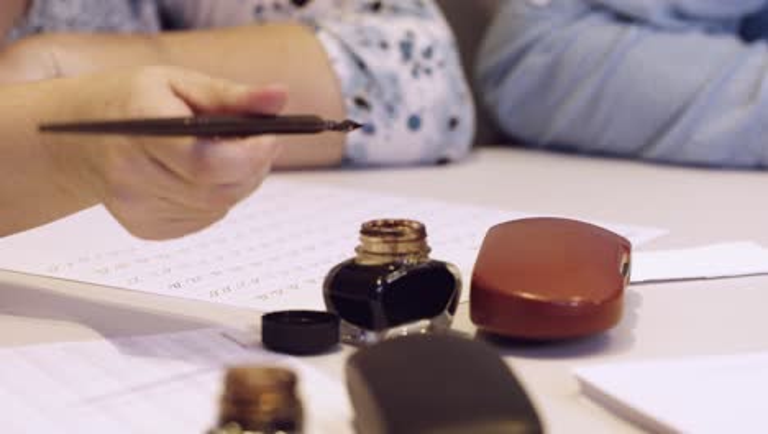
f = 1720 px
wondering how long the black bottle cap near <299, 331> is Around 0.033 m
Quick check: width of the brown leather case? Around 0.069 m
Give me the width of the ink bottle near <391, 285>, please. Around 0.058 m
What's the depth to the brown leather case? Around 0.735 m
